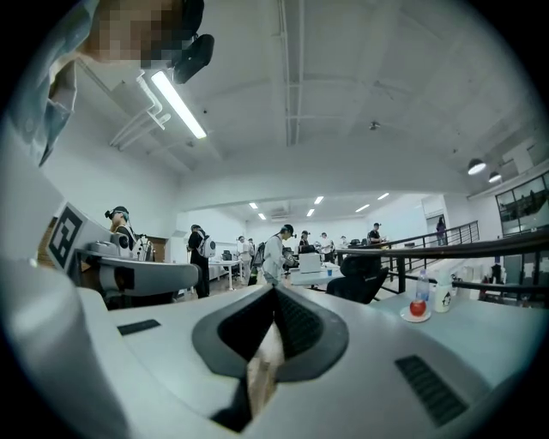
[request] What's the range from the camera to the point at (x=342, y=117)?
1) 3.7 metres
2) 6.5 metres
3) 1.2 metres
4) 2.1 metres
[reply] 4
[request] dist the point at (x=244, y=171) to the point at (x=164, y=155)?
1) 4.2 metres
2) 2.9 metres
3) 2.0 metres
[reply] 3
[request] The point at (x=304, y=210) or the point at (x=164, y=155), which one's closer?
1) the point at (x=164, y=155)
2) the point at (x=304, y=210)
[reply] 1
